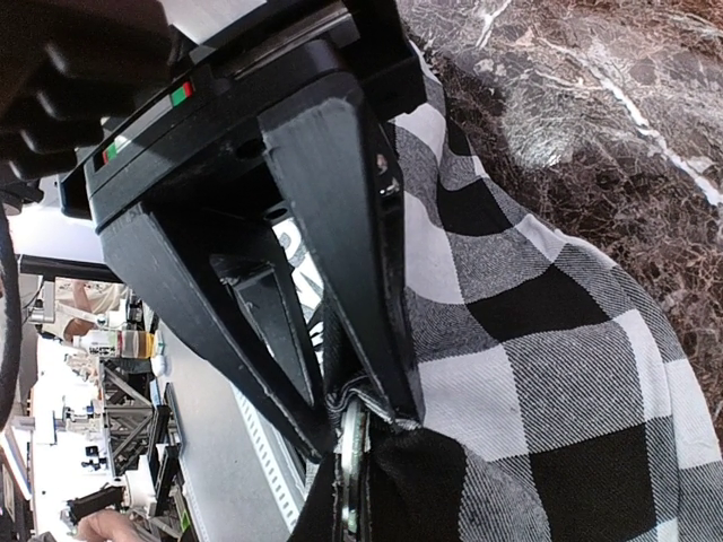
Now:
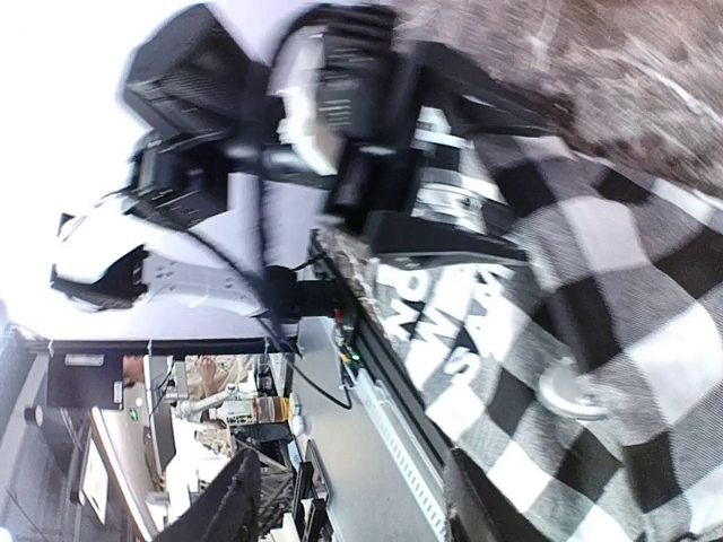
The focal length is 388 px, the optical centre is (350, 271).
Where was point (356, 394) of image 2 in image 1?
hidden
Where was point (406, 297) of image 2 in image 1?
hidden
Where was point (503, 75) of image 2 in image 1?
[442, 46]
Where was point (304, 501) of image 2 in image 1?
[158, 446]
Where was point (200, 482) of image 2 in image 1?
[65, 409]
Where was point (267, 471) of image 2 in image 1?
[132, 404]
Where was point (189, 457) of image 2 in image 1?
[55, 382]
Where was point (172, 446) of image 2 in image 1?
[35, 369]
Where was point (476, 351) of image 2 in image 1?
hidden
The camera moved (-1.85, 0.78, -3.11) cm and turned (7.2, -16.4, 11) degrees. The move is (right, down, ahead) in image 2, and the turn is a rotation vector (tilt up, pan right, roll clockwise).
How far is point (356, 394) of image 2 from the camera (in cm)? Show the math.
Same point in image 1: hidden, so can't triangulate
Depth ≈ 58.7 cm
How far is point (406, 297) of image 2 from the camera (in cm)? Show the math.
Same point in image 1: hidden, so can't triangulate
Depth ≈ 35.9 cm
